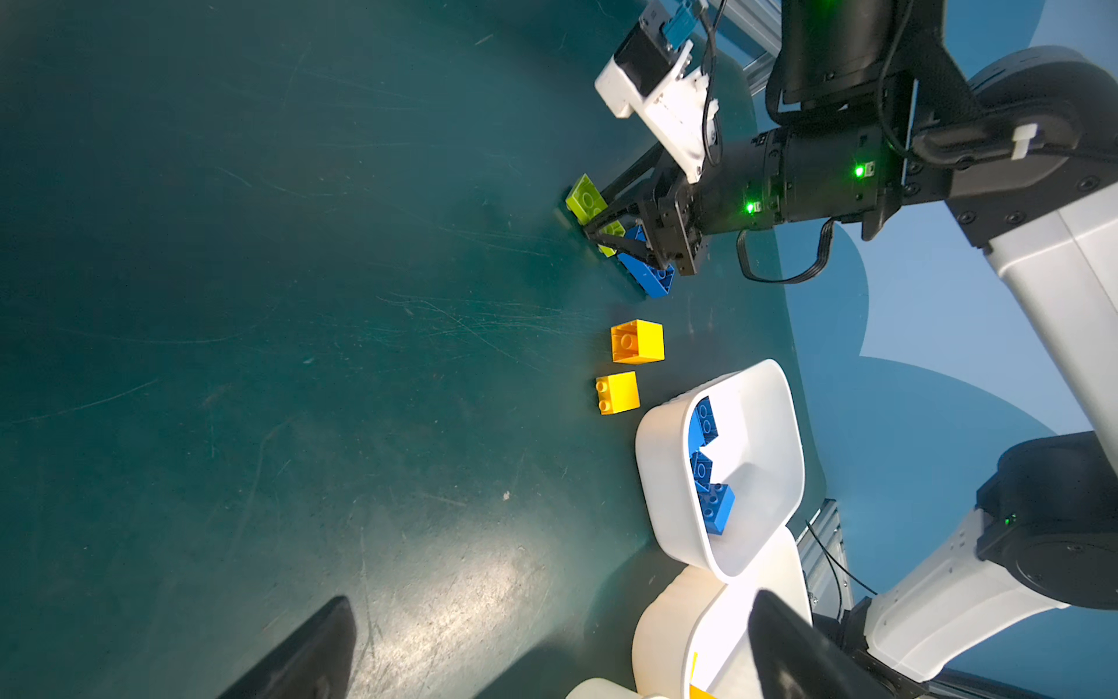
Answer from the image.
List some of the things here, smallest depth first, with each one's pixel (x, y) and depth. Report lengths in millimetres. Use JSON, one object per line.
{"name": "yellow toy block", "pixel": [617, 393], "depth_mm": 346}
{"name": "yellow toy block", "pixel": [636, 342], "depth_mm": 351}
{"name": "blue toy block", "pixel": [716, 505], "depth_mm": 398}
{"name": "blue toy block", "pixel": [701, 466], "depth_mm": 402}
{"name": "blue toy block", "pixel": [702, 427], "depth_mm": 412}
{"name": "white plastic bin", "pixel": [757, 451], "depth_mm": 504}

